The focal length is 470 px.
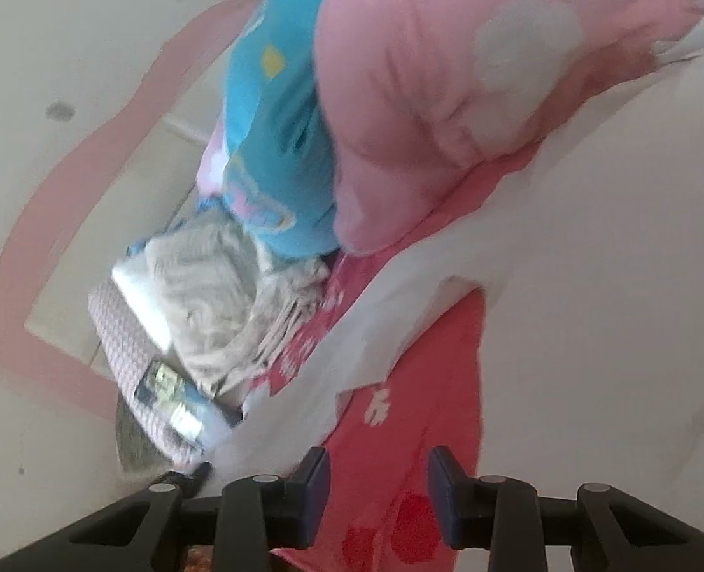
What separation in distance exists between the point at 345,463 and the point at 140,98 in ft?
3.979

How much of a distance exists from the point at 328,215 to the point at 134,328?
37.4cm

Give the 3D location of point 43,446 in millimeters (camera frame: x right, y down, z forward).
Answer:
(-712, 336, 881)

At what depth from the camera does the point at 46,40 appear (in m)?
1.100

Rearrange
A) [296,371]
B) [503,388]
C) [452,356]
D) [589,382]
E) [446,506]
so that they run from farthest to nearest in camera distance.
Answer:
1. [296,371]
2. [452,356]
3. [503,388]
4. [589,382]
5. [446,506]

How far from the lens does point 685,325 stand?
0.651ft

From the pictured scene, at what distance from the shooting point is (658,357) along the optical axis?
202 mm

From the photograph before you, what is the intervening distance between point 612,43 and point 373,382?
362 mm

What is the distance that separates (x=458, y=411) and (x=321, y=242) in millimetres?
329

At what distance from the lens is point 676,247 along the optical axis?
22.7 centimetres

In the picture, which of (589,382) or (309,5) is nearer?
(589,382)

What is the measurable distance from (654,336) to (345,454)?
10.41 inches

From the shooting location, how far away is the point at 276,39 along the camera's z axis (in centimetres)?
44.9

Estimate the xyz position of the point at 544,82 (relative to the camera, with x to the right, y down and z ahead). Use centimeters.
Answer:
(15.7, -17.6, 35.5)

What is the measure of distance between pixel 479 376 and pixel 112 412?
36.91 inches

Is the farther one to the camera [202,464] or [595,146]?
[202,464]

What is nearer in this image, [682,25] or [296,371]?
[682,25]

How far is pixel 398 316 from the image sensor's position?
404mm

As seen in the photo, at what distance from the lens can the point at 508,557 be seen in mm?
63

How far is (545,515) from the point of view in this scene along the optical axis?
0.083 meters

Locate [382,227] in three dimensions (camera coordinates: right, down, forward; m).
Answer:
(0.033, -0.064, 0.518)

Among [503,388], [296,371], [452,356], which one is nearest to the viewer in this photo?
[503,388]

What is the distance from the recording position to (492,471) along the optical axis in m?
0.251
